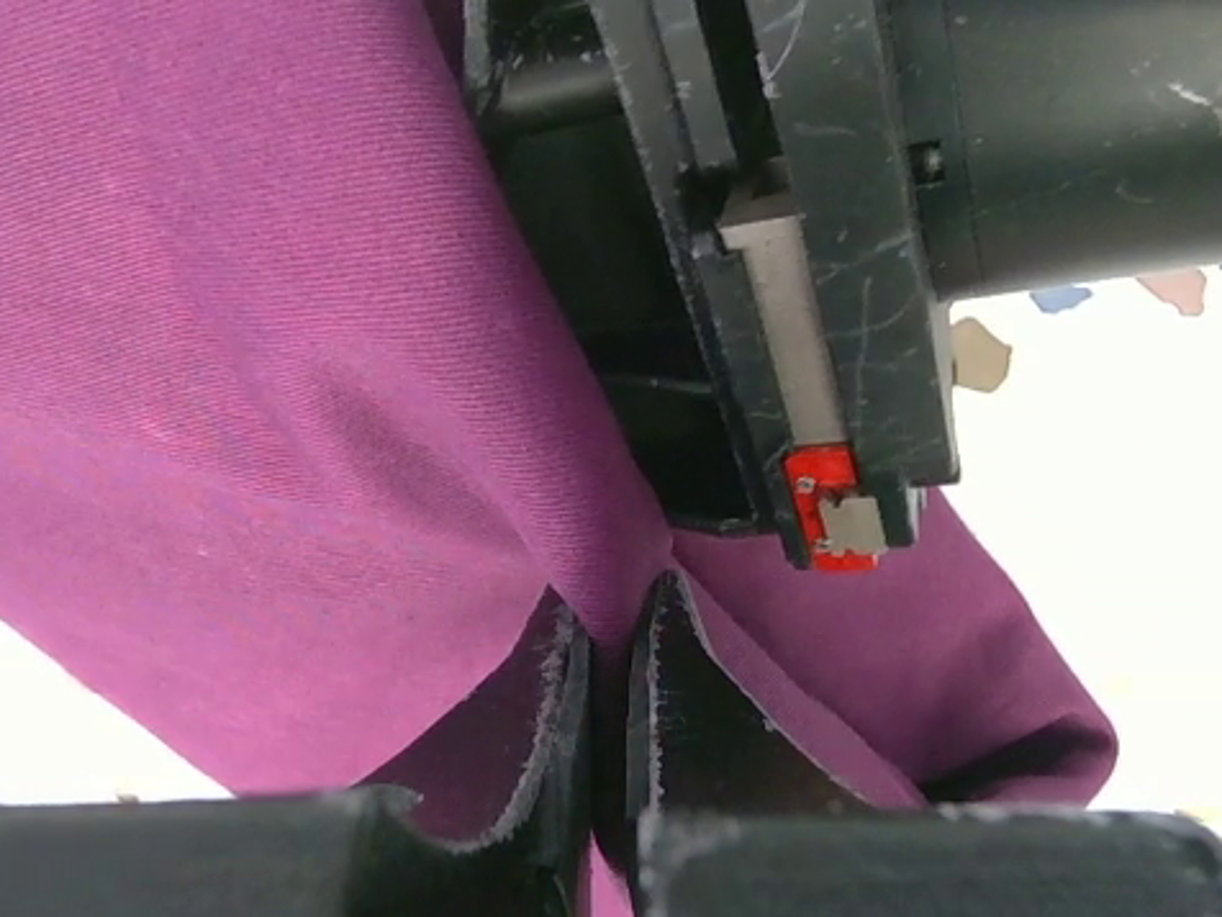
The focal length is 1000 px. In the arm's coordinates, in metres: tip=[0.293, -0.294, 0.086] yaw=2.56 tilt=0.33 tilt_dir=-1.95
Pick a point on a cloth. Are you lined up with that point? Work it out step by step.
Cloth: at (222, 391)
Going straight down, the gripper lands at: (667, 363)
Offset right in the picture ≈ -0.061 m
Offset up in the picture ≈ 0.023 m (measured in the arm's xy plane; from this camera angle, the point appears below the landing spot)
Picture right, in the arm's axes = (cos(yaw), sin(yaw)) = (cos(2.56), sin(2.56)) = (-0.836, 0.549)
Picture up, in the arm's axes = (-sin(yaw), cos(yaw)) = (-0.549, -0.836)
Move = offset right × picture right + offset up × picture up = -0.061 × (-0.836, 0.549) + 0.023 × (-0.549, -0.836) = (0.038, -0.053) m
Goal = tip + move = (0.293, -0.294) + (0.038, -0.053) = (0.331, -0.347) m
Distance to move = √(0.038² + (-0.053)²) = 0.065 m
Lined up (within 0.02 m)? 0.065 ≥ 0.02, so no
